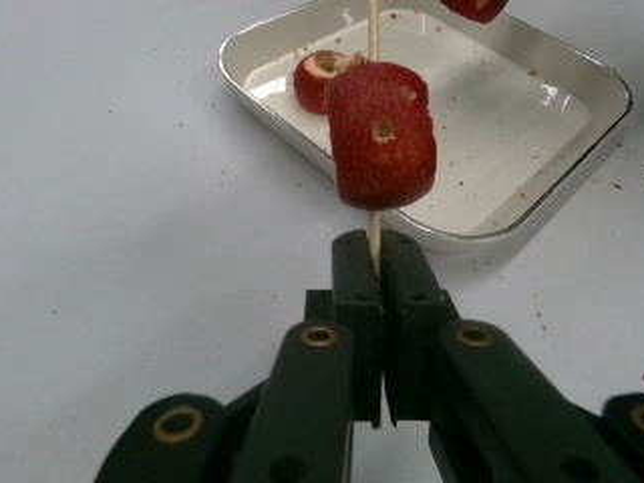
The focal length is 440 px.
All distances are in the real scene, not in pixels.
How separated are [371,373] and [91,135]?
6.51 inches

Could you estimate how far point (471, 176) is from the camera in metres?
0.182

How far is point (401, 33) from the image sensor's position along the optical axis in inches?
9.52

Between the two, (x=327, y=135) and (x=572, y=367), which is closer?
(x=572, y=367)

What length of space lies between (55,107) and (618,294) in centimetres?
24.1

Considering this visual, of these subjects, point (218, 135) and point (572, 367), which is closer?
point (572, 367)

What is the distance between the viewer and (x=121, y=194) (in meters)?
0.167

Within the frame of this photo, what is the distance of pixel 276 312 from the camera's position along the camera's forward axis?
14.3 cm

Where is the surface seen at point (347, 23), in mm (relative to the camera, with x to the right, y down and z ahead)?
(14, -120, 240)

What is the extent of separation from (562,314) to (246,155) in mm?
135

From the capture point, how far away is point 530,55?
0.228 meters

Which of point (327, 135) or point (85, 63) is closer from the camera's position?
point (327, 135)

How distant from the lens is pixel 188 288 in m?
0.146

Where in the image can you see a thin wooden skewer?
[373, 41]

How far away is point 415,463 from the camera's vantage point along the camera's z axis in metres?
0.120

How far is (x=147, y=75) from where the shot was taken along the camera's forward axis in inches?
8.23

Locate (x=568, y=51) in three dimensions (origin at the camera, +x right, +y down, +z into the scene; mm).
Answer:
(124, -95, 216)
